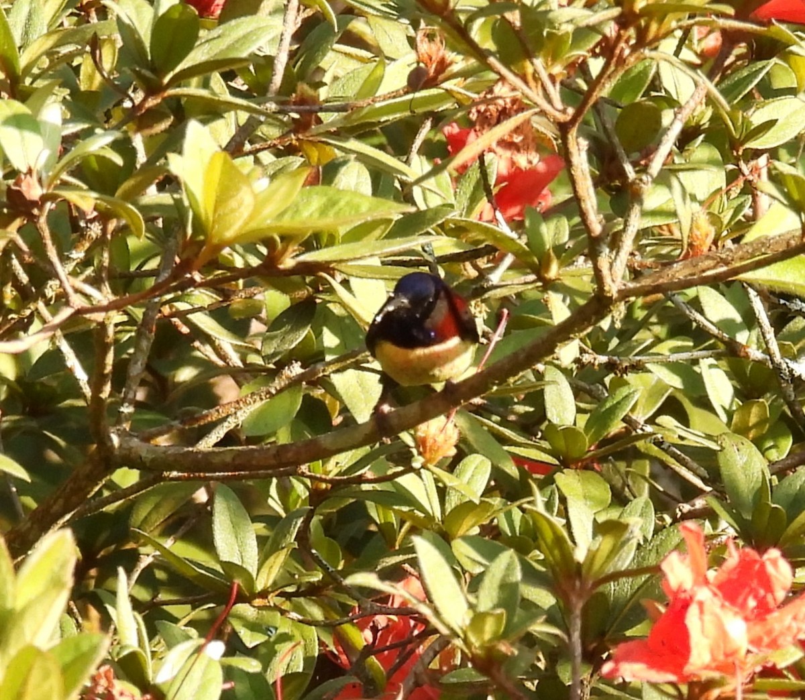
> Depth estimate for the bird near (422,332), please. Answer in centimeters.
Looks like 74.1 centimeters.
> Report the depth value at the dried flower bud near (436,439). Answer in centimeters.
74.7 centimeters or so.
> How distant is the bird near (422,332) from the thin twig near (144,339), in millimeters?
About 115 millimeters, straight-line.
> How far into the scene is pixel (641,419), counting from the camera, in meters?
The depth is 0.859 meters.
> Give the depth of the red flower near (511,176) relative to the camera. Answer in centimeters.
Close to 89.5 centimeters.
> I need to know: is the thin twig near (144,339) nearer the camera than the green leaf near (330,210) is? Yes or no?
no
